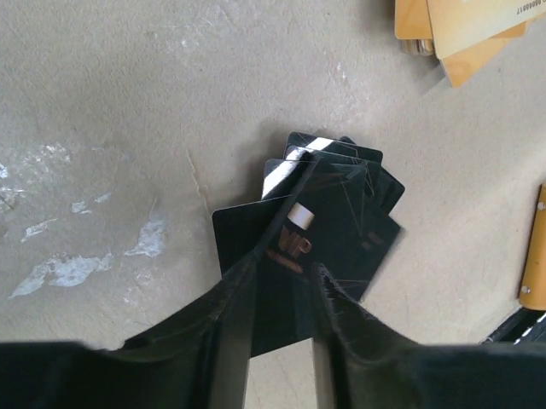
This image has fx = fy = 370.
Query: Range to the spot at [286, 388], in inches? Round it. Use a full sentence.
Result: The spot at [286, 388] sits 9 inches from the camera.
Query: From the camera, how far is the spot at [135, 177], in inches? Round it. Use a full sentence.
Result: In camera coordinates, the spot at [135, 177] has a depth of 7 inches.
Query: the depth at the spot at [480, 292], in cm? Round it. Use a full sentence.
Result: The distance from the camera to the spot at [480, 292] is 28 centimetres.
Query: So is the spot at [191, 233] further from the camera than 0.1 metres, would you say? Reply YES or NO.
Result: YES
